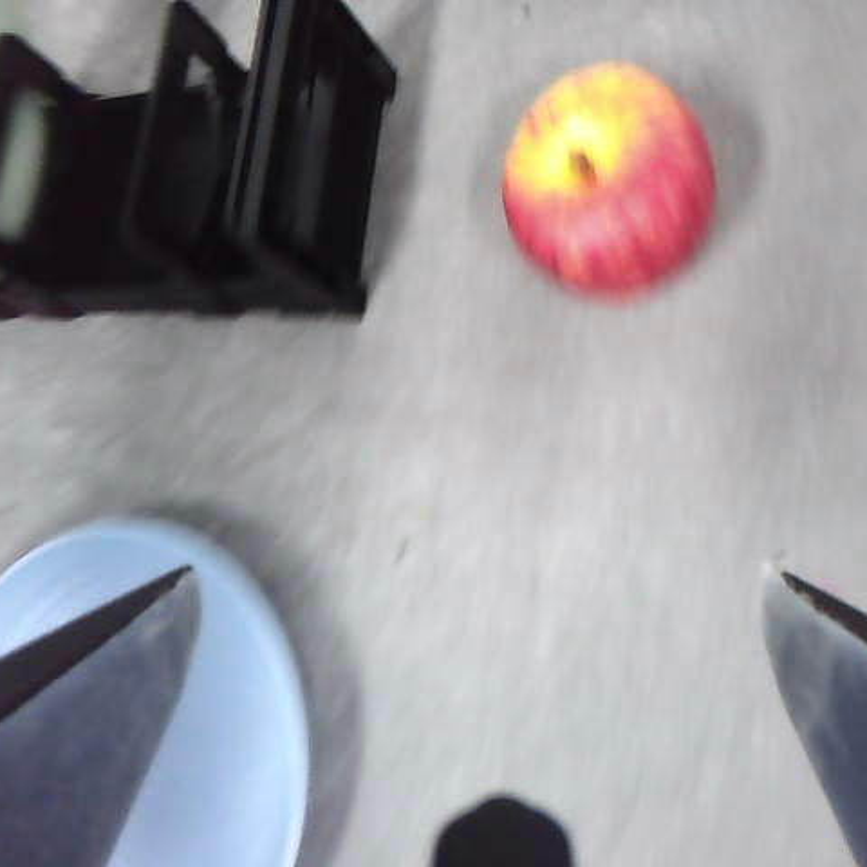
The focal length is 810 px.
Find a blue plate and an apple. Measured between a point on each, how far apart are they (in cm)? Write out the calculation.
Blue plate: pixel (221, 795), depth ≈ 33.9 cm
Apple: pixel (607, 190), depth ≈ 26.8 cm
Difference in the image plane ≈ 27.5 cm
Depth difference = 33.9 - 26.8 = 7.1 cm
Straight-line distance = √(difference in the image plane² + depth difference²) = √(27.5² + 7.1²) = 28.4 cm
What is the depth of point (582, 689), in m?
0.301
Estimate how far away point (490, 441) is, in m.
0.331
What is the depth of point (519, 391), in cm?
33.1
